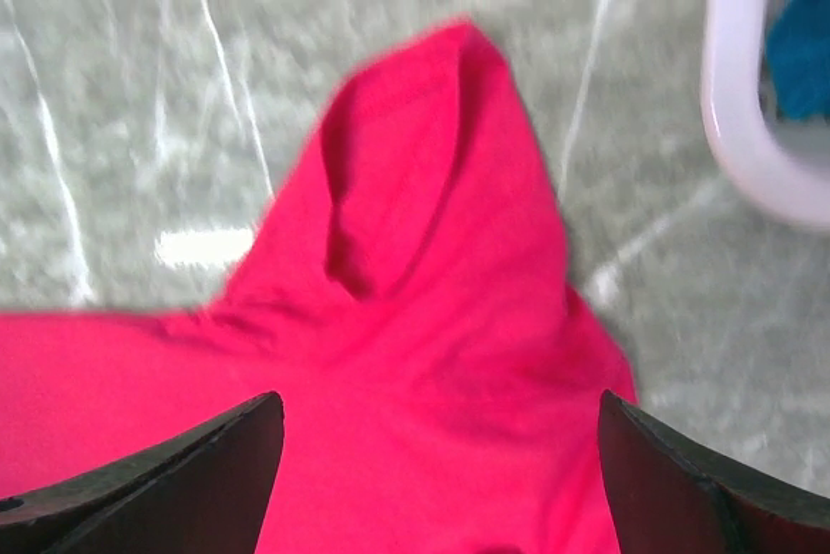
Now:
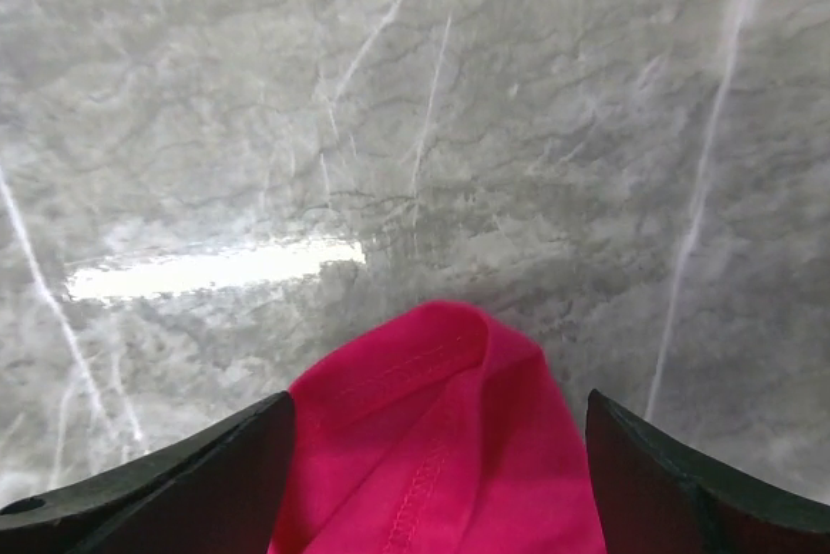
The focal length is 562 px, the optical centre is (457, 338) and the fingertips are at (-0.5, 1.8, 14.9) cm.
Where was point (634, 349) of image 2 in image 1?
[568, 67]
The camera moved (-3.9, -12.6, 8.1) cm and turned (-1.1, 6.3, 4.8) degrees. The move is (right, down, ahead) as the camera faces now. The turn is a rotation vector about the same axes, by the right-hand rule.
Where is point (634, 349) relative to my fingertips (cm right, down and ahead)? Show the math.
In image 1: (568, 67)
Lens distortion: small
With the camera's turn undone = (568, 67) rotated by (1.1, -6.3, -4.8) degrees = (482, 52)
Parallax in y = 52 - 349 = -297 px
Pixels from centre = 52 - 338 = -286 px
Depth = (focal length * move down - pixels from centre * move ahead) / parallax = (562 * (-12.6) - (-286) * 8.1) / (-297) = (-7081.2 - (-2316.6)) / (-297) = -4764.6 / (-297) = 16.0 cm
Right of the camera = (x - centre x) * depth / focal length = (634 - 457) * 16.0 / 562 = 5.0 cm
Down from the camera = (y - centre y) * depth / focal length = (349 - 338) * 16.0 / 562 = 0.3 cm
Offset = (right, down, depth) - fingertips = (5.0, 0.3, 16.0) - (-0.5, 1.8, 14.9) = (5.5, -1.5, 1.1) cm
Between the fingers? no
